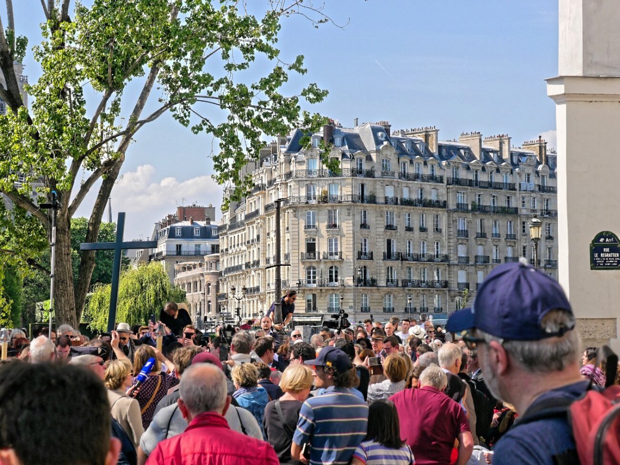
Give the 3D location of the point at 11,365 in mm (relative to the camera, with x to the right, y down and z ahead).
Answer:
(-783, 348, 2521)

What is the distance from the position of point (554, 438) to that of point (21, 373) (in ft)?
4.45

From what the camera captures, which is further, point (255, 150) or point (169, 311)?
point (255, 150)

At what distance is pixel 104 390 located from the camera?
8.27 feet

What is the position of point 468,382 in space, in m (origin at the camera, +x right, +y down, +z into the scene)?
(1.52, 1.43, 9.21)

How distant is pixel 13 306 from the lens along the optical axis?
215 ft

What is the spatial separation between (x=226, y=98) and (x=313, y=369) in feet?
32.9

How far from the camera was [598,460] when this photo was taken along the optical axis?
7.47ft

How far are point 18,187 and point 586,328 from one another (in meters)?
11.3

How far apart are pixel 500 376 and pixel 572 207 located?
9354 mm

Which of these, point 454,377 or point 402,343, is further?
point 402,343

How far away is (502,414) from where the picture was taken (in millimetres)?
8156

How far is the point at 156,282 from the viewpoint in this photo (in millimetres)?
79125

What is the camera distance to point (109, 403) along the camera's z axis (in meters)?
2.61

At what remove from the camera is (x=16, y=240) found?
1922cm

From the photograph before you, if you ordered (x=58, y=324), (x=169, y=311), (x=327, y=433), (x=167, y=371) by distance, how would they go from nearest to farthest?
(x=327, y=433) → (x=167, y=371) → (x=169, y=311) → (x=58, y=324)

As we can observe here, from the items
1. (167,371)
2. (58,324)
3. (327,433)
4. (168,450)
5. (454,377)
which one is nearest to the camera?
(168,450)

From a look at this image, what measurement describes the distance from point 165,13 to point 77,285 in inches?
227

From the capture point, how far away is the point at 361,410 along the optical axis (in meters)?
6.68

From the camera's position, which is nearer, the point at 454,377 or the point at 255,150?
the point at 454,377

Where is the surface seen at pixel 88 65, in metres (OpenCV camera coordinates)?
(-3.99, -3.00, 17.33)

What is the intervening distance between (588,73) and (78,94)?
31.9ft

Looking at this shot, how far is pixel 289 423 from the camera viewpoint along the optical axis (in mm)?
7113
